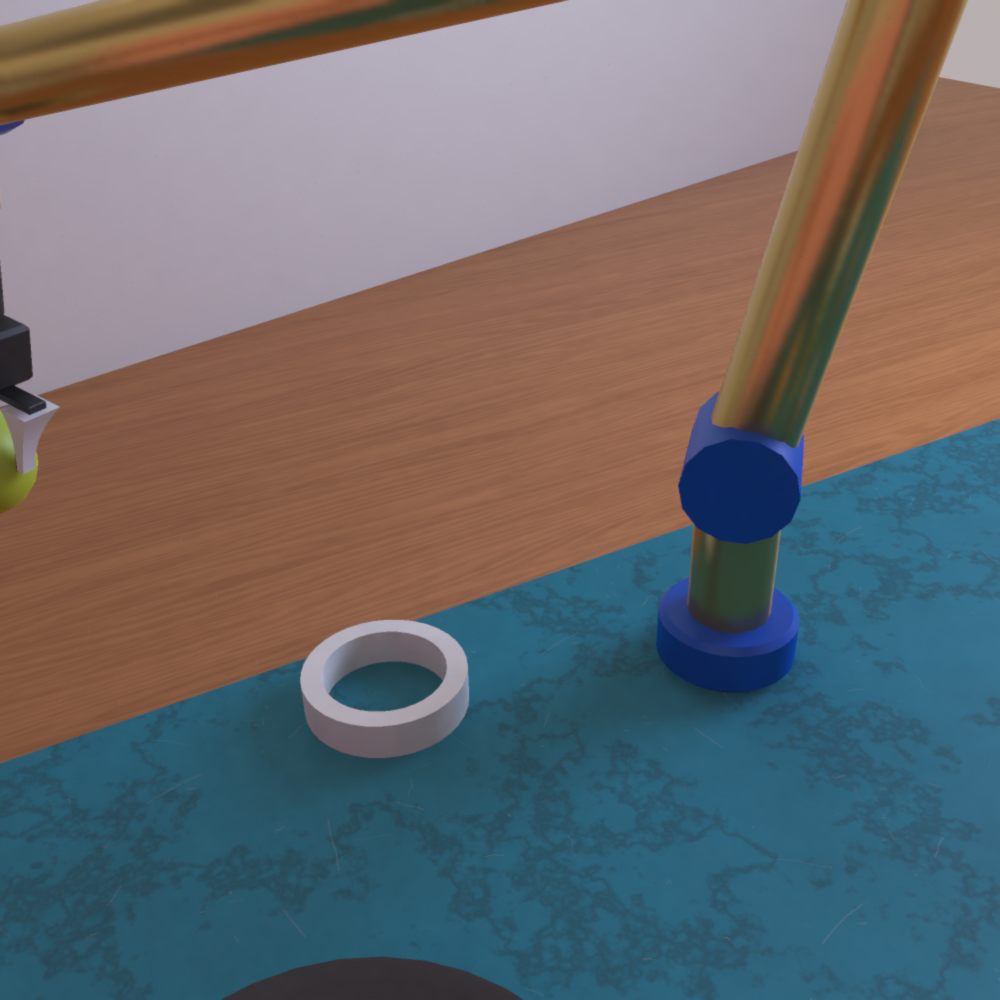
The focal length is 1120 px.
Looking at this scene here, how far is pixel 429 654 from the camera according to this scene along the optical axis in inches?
27.80

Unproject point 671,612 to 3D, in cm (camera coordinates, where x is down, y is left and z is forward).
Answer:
(7.1, -10.8, 70.1)

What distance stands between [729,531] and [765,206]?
10.902 ft

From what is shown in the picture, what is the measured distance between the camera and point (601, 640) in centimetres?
73.5

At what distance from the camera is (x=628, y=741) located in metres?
0.652

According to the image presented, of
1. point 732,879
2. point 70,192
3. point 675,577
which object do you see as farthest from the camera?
point 70,192

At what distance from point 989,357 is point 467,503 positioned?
135.9cm

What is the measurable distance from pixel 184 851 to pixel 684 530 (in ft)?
1.426

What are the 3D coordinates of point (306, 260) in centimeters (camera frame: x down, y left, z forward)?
(-63.0, 50.9, 293.3)

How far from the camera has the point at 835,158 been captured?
20.94 inches

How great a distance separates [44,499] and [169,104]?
98.1 cm

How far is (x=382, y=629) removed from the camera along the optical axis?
71.1 cm

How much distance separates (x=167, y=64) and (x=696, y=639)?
0.442 m

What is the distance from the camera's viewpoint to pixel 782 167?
13.599 feet

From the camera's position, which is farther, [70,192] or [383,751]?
[70,192]

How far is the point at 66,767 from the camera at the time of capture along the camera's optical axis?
64.4 centimetres

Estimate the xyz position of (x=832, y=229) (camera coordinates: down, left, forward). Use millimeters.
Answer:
(-133, -163, 547)

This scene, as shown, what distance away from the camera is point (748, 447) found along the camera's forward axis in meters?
0.605

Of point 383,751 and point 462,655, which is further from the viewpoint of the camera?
point 462,655

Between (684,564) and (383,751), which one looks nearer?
(383,751)

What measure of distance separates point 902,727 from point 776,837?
4.85 inches

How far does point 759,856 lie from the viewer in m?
0.577

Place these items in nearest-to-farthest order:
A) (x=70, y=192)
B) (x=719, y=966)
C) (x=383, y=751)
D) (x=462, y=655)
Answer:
(x=719, y=966) < (x=383, y=751) < (x=462, y=655) < (x=70, y=192)
